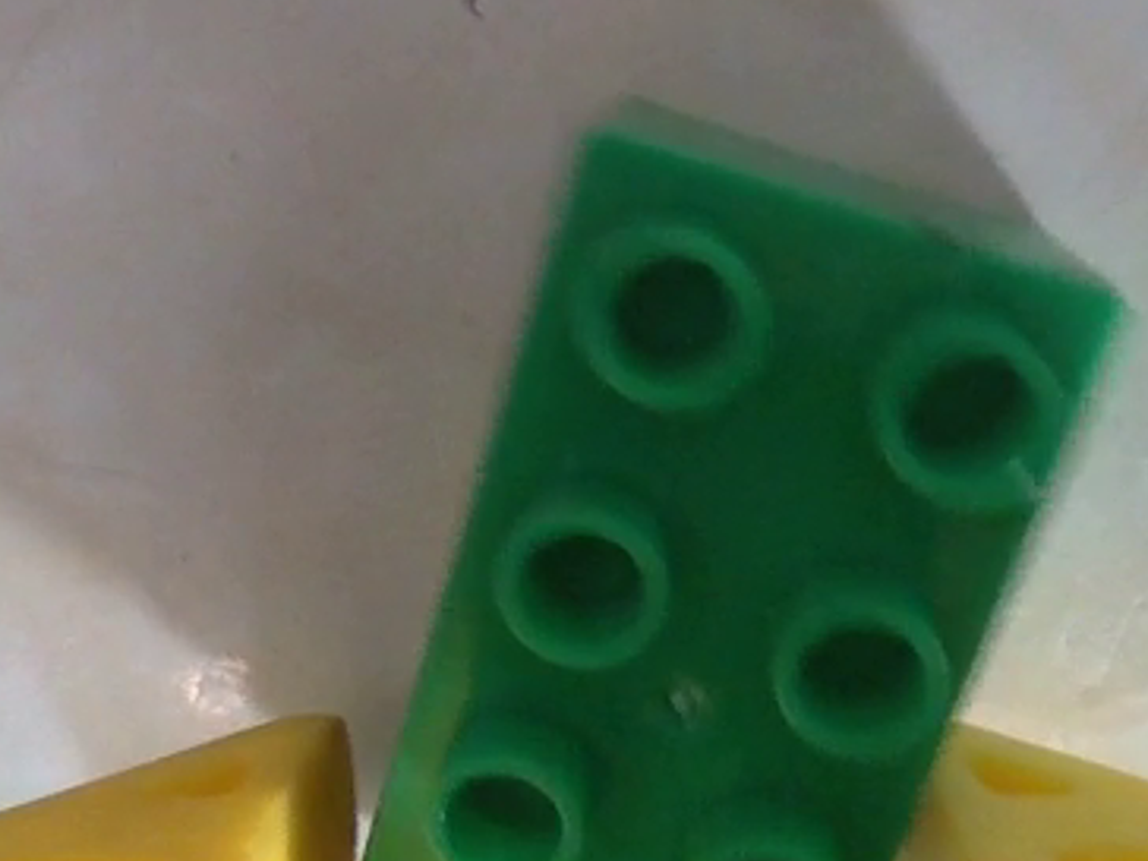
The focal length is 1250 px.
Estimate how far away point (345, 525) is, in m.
0.095
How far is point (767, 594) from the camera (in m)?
0.070
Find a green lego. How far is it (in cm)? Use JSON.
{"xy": [799, 392], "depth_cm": 6.7}
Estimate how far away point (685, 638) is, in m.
0.072
